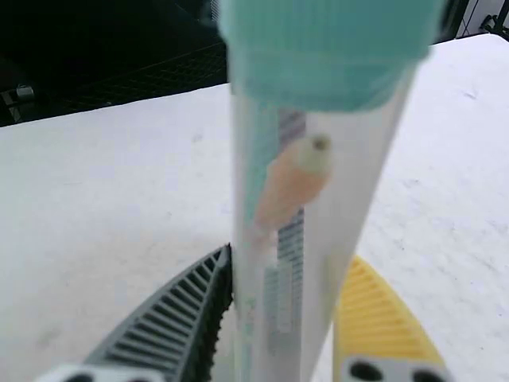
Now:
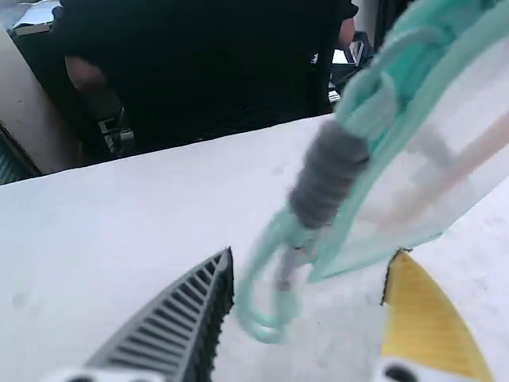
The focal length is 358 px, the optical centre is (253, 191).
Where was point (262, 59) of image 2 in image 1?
[179, 20]
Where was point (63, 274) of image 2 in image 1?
out of view
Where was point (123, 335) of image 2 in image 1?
on the gripper
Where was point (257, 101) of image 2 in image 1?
[177, 67]
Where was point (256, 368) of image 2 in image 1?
hidden
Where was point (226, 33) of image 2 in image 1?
out of view
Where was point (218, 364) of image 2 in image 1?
hidden
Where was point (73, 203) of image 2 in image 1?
out of view
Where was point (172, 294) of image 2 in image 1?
on the gripper
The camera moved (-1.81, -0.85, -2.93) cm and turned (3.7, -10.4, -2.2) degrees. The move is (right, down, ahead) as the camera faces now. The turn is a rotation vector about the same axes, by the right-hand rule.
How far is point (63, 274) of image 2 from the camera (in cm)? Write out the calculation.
Match in image 1: out of view, so can't triangulate
Depth ≈ 35.3 cm
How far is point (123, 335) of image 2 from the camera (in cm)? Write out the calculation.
Match in image 1: it moves with the camera, so can't triangulate
Depth ≈ 8.7 cm
